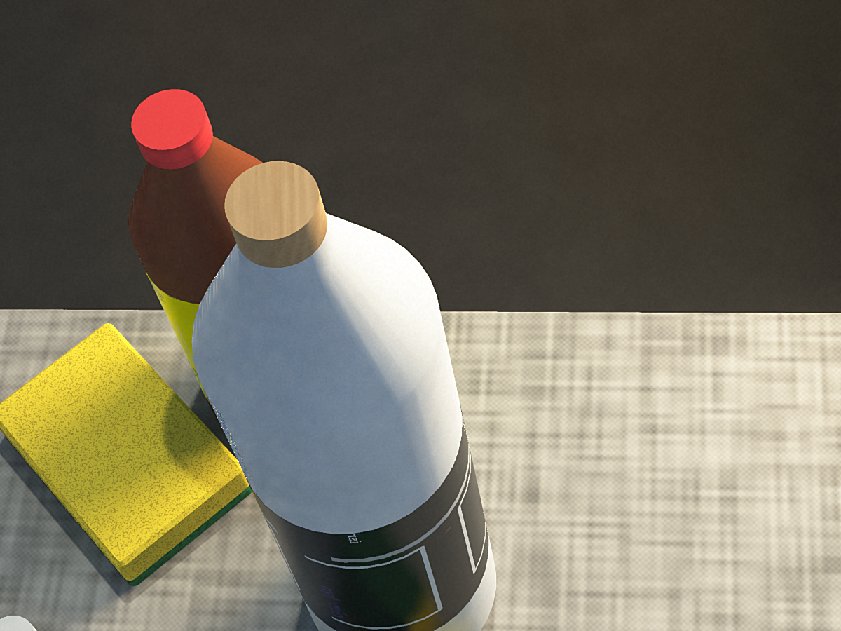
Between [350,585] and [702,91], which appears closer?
[350,585]

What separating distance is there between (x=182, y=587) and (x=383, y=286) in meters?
0.293

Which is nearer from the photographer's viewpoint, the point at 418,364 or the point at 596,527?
the point at 418,364

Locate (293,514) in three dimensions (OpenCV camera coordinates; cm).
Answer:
(-4.7, 7.4, 65.2)

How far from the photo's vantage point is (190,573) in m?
0.826

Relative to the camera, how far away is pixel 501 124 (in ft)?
6.327

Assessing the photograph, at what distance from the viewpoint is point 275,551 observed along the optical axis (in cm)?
82.7

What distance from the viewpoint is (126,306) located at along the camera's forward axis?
1.865m

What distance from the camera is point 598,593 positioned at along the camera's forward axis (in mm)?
796

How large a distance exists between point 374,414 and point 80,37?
1.572m

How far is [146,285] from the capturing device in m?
1.876

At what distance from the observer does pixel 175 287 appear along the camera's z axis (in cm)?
74.3

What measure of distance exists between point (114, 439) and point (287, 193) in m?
0.325

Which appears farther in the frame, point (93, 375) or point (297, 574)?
point (93, 375)

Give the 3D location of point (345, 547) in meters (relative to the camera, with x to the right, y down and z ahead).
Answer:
(-0.028, 0.089, 0.668)

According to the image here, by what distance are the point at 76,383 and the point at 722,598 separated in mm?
326

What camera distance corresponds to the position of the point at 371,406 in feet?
1.930

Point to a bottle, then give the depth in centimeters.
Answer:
[344,412], 58.6 centimeters
